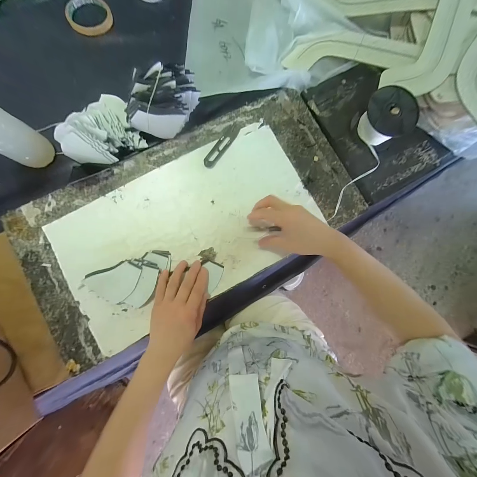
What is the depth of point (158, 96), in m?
0.34
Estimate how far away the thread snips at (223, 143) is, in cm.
40.1
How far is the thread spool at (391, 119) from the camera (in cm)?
40.7
